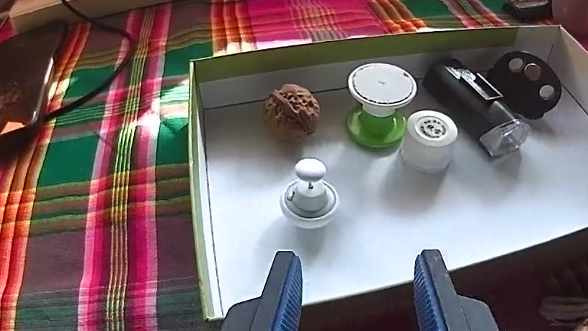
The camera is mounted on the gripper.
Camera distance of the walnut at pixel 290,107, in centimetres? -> 21.6 centimetres
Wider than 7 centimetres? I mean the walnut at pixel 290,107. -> No
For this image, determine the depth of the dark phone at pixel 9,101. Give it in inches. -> 9.1 inches
